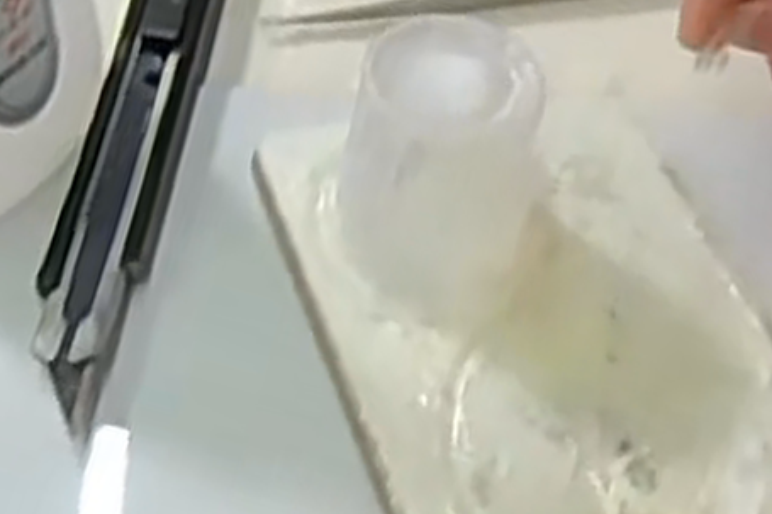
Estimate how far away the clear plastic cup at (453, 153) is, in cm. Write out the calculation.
Endpoints: (475, 18), (407, 314)
True size ~ 4.9 cm
Size in pixels = sqrt((475 - 407)**2 + (314 - 18)**2) = 304 px
Focal length ~ 1350 px
Depth = focal length * true size / size in pixels = 1350 * 4.9 / 304 = 21.8 cm
